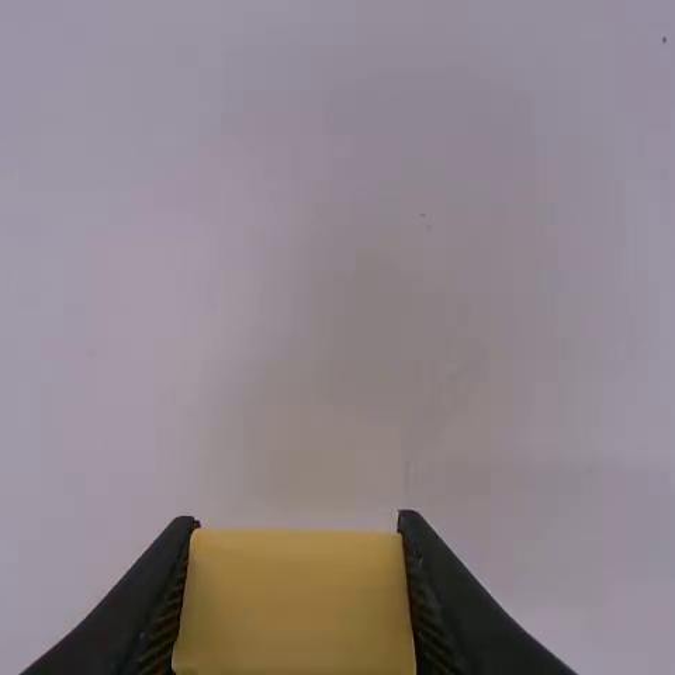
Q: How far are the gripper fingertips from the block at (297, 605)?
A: 1.9 cm, roughly.
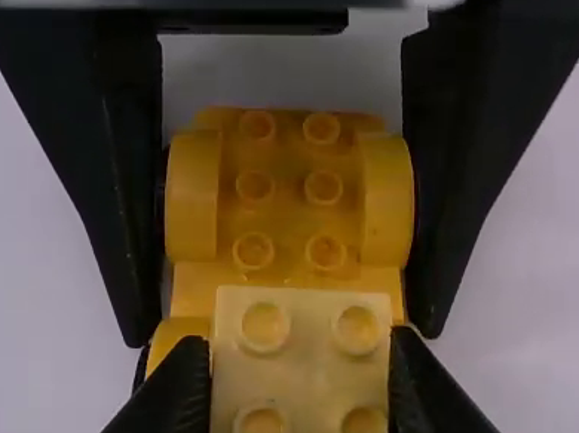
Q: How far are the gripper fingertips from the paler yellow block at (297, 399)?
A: 0.6 cm, roughly.
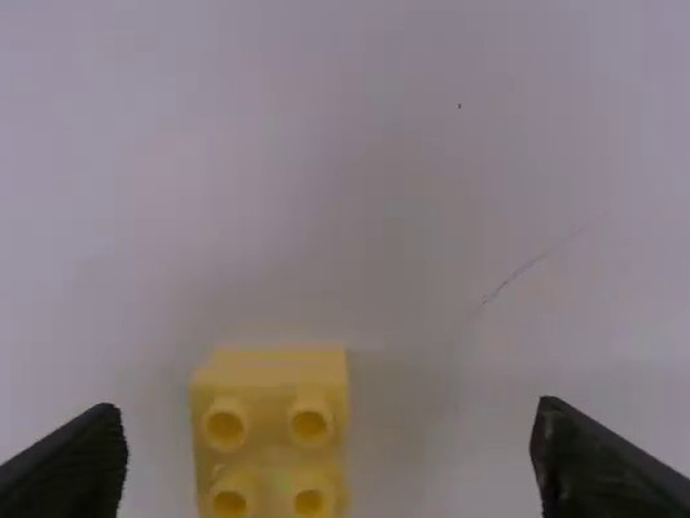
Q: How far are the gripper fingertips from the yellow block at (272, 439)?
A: 1.0 cm, roughly.
